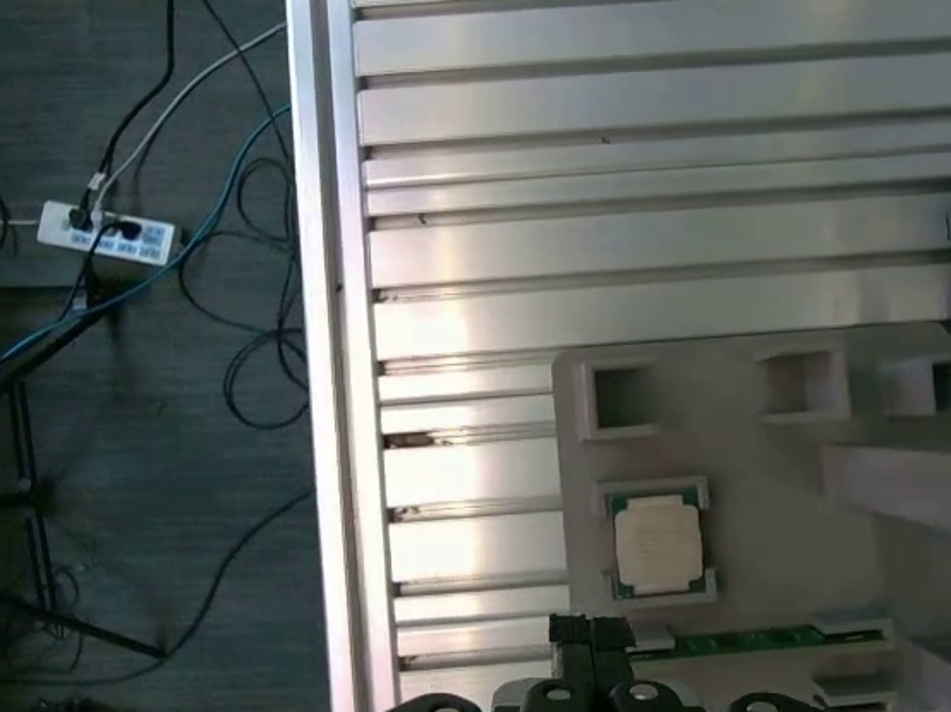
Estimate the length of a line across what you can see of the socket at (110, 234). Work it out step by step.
Actual size ≈ 23.0 cm
Edge pixels: (41, 221), (171, 246)
Apparent size = √((171 − 41)² + (246 − 221)²) = 132 px
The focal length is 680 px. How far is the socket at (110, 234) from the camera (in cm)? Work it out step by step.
Depth = focal length × actual size / apparent size = 680 × 23.0 / 132 = 118.5 cm
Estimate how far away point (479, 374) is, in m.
0.368
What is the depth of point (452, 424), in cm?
36.7
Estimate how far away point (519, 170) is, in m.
0.373
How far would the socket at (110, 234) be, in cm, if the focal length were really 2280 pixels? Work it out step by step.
Depth = focal length × actual size / apparent size = 2280 × 23.0 / 132 = 397.3 cm
